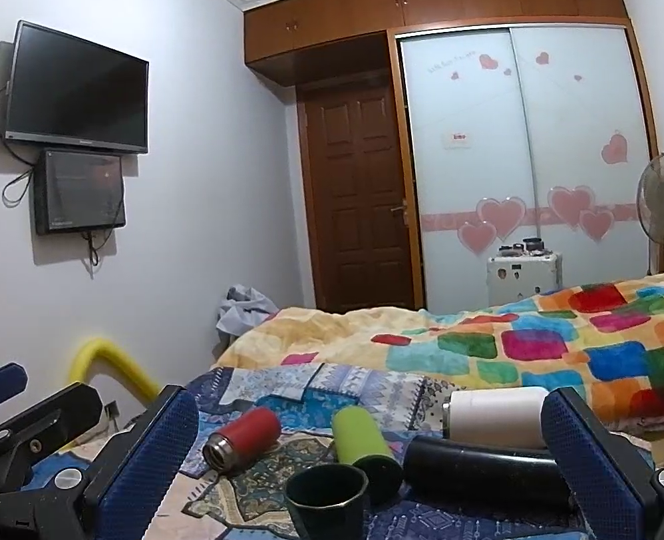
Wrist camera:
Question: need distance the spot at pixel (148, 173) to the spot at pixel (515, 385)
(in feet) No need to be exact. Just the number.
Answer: 6

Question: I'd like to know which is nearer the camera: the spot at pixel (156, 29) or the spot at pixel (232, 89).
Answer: spot at pixel (156, 29)

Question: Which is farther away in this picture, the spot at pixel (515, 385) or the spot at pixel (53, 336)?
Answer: spot at pixel (53, 336)

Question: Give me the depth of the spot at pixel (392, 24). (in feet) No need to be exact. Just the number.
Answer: 7

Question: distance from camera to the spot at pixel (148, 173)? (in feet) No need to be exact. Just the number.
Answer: 6

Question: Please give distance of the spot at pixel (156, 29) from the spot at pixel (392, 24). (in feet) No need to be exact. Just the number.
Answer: 5

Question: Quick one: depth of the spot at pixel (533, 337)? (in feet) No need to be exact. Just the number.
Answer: 3

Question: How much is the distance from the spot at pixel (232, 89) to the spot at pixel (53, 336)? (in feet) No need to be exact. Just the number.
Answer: 6

